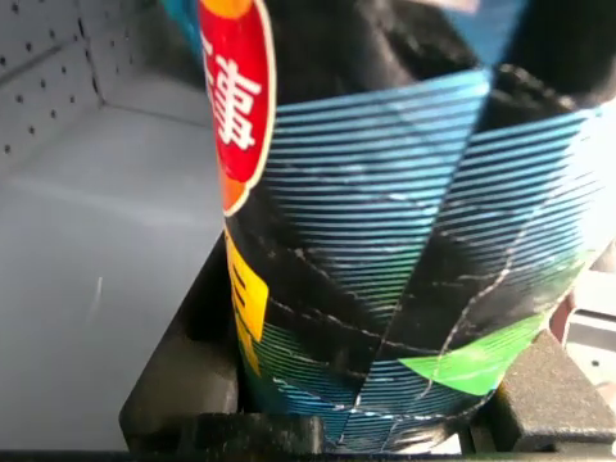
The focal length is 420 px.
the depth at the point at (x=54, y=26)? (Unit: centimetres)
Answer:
Somewhere near 30.6cm.
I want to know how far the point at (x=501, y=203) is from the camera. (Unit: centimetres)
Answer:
4.3cm.
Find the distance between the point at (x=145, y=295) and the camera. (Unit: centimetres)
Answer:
Somewhere near 22.6cm.
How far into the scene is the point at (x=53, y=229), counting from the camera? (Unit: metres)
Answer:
Approximately 0.249m.
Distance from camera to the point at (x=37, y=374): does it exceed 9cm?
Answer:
Yes
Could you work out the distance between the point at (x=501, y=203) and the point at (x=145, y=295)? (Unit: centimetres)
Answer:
About 21.6cm, straight-line.
